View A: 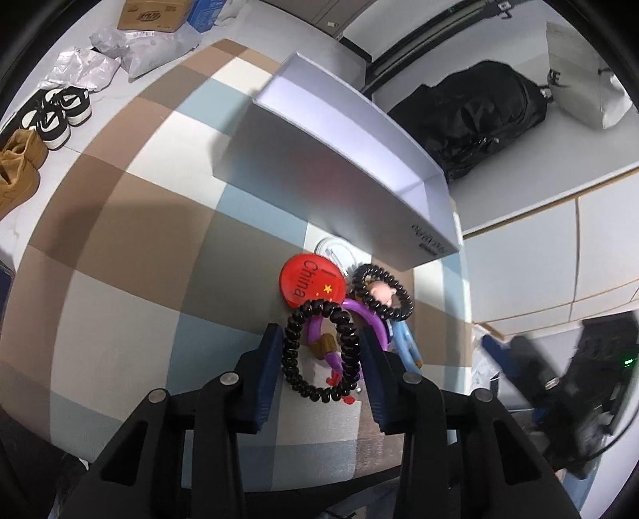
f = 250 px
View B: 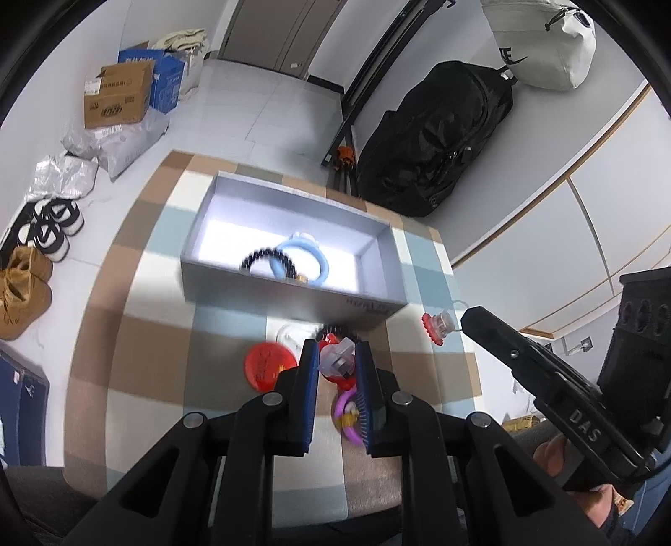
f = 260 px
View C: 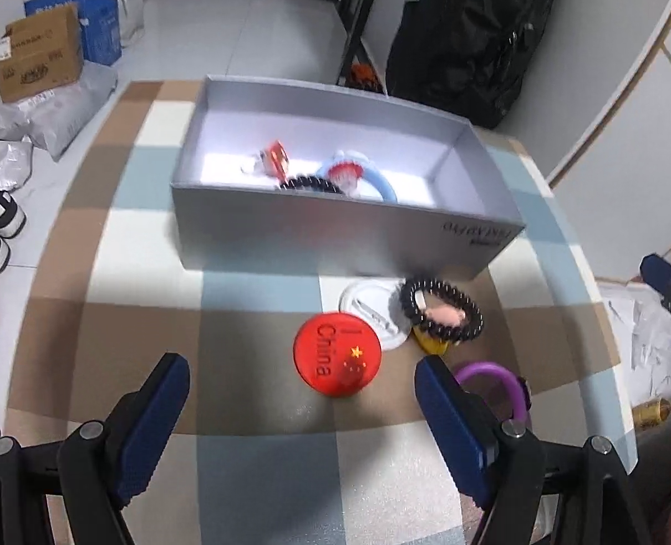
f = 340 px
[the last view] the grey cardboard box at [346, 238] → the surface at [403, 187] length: 108 mm
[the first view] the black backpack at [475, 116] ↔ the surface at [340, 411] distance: 537 mm
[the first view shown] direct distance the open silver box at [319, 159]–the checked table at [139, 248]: 105 mm
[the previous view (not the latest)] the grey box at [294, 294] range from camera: 188 mm
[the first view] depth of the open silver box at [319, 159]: 120 mm
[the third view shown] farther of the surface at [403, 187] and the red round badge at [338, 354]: the surface at [403, 187]
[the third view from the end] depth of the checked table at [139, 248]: 101 mm
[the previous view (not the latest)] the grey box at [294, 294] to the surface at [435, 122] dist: 446 mm
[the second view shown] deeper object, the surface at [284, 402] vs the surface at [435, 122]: the surface at [435, 122]
